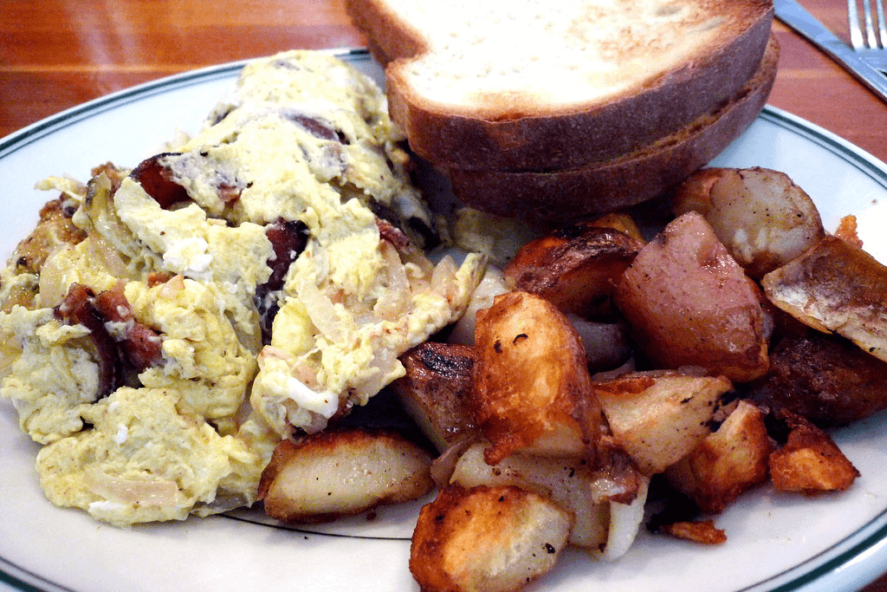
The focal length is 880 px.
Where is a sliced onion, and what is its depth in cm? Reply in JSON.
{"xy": [132, 489], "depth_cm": 23.4}
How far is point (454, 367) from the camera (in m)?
0.248
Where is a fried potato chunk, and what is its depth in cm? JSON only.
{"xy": [531, 380], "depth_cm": 21.9}
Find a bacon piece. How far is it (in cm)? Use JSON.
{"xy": [280, 266], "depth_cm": 25.7}
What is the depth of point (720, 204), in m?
0.275
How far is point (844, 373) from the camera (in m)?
0.232
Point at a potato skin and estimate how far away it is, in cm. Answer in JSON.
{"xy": [695, 304], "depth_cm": 23.6}
